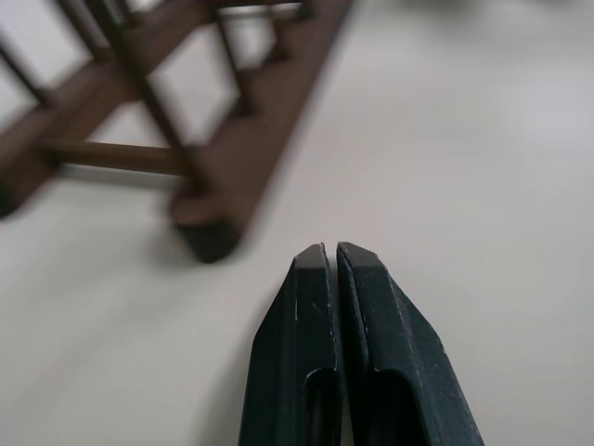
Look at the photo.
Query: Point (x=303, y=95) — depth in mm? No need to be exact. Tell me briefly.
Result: 166 millimeters or so.
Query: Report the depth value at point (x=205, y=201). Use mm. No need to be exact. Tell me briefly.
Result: Roughly 111 millimeters from the viewpoint.
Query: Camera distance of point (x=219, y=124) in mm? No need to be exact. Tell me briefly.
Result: Approximately 141 millimeters.
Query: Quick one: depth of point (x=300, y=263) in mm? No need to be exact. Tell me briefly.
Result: Depth: 81 millimeters.
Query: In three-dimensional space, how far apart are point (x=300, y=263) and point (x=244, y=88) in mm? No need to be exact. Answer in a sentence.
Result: It comes to 86 millimeters.
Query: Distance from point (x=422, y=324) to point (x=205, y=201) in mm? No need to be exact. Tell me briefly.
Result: Roughly 72 millimeters.
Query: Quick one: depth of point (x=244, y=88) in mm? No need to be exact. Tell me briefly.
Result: Somewhere near 138 millimeters.
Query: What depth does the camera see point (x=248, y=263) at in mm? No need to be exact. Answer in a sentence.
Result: The depth is 121 millimeters.
